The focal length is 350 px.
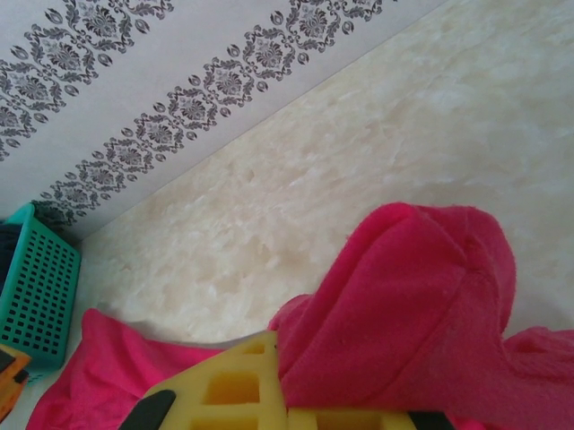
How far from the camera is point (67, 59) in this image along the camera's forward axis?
0.38 meters

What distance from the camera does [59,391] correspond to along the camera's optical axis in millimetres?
415

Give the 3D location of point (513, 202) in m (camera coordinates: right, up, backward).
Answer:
(0.167, 0.012, -0.257)

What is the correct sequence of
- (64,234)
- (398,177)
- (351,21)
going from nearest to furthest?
(398,177) → (351,21) → (64,234)

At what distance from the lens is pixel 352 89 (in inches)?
16.07

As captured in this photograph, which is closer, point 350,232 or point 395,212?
point 395,212

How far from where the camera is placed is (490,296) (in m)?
0.07

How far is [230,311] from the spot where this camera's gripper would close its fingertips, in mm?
275

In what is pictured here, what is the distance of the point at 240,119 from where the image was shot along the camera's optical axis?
1.538ft

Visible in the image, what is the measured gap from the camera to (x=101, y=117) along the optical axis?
43.7 cm

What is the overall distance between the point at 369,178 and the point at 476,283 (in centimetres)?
27.9

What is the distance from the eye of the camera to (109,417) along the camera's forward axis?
363mm

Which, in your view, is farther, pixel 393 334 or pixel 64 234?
pixel 64 234

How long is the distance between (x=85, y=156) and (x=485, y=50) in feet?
1.61

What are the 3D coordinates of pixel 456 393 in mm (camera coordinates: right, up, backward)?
(32, -33, -66)

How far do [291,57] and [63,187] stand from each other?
376 mm

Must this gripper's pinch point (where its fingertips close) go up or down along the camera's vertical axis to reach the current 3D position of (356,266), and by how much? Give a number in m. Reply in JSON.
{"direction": "up", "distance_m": 0.026}

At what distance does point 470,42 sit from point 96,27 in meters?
0.38

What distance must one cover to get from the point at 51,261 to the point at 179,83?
0.32 metres

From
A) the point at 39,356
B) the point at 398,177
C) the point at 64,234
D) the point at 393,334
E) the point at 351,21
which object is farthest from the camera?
the point at 64,234

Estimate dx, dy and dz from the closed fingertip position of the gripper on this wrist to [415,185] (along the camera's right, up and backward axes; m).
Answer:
(0.111, 0.064, -0.214)

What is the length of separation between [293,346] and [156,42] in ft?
1.33

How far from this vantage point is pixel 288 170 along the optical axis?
40.4 cm

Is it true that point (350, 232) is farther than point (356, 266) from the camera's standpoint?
Yes

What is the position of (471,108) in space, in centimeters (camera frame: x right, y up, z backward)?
(16.4, 9.8, -31.2)

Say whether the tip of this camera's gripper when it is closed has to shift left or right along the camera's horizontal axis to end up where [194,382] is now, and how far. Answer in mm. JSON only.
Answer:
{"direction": "left", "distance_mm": 18}

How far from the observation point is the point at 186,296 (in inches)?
15.73
